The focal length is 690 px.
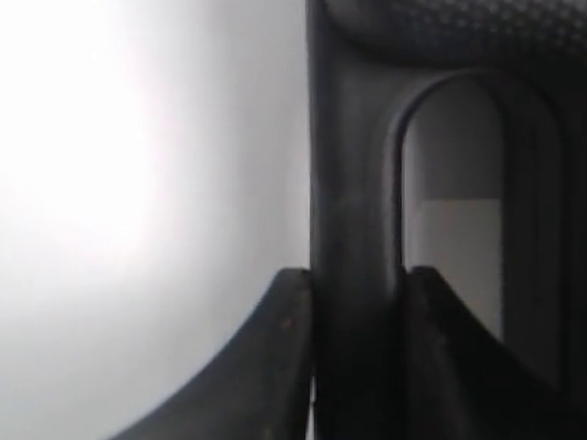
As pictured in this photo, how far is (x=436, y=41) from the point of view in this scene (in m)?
0.085

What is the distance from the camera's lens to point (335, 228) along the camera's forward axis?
10.5 centimetres

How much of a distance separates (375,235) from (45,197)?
0.210ft

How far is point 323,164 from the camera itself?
0.103 meters

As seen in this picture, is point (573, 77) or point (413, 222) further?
point (413, 222)

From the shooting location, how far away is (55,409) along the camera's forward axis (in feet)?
0.458

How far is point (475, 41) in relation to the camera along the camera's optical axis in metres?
0.084

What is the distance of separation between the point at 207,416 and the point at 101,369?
7.0 centimetres

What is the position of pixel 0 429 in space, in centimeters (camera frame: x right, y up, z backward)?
(-5.4, -3.9, -14.0)

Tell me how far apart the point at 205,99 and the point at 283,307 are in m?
0.047

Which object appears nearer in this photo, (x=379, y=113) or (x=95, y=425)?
(x=379, y=113)

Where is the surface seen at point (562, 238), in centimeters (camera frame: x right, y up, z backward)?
(4.1, -0.3, -10.5)

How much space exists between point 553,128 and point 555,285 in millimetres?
26

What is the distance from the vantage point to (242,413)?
0.245 ft

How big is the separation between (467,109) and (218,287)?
59 mm

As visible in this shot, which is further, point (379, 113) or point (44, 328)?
point (44, 328)

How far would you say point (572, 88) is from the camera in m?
0.090

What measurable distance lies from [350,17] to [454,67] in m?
0.016

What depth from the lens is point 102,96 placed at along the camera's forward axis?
0.423 ft

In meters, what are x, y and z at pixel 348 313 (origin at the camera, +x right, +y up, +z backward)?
(0.008, -0.014, -0.107)

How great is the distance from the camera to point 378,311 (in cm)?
10.7
